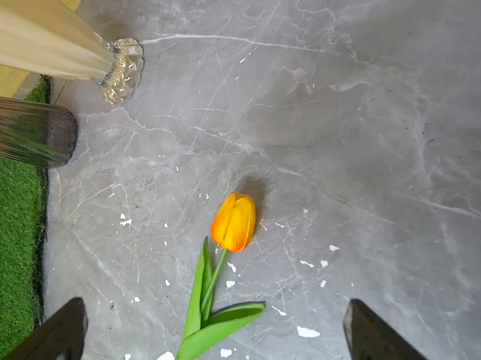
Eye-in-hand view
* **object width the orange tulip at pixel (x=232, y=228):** 3.2 centimeters
